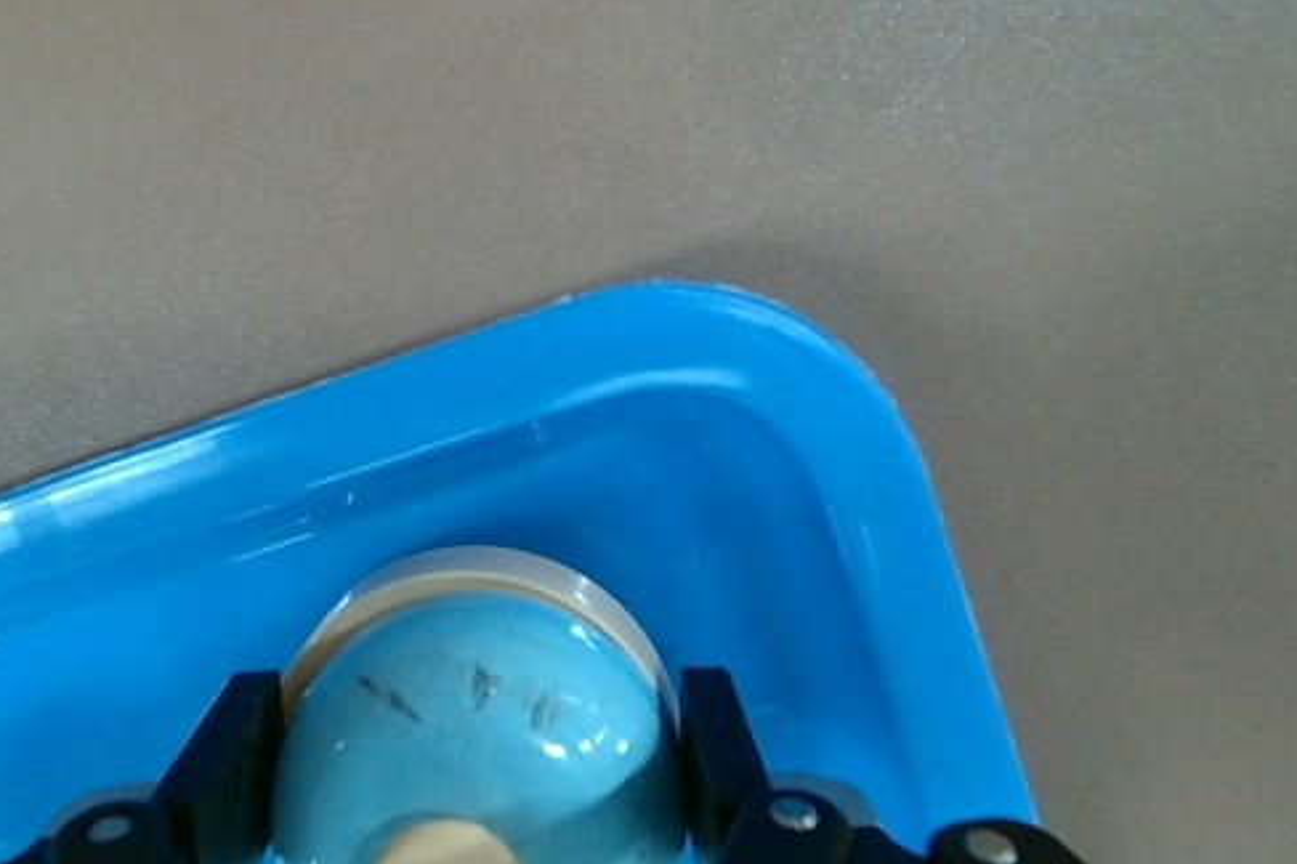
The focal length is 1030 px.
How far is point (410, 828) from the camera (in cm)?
12.5
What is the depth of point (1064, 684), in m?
0.173
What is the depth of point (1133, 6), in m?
0.162
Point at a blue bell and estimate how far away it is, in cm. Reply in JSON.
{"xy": [474, 764], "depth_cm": 12.8}
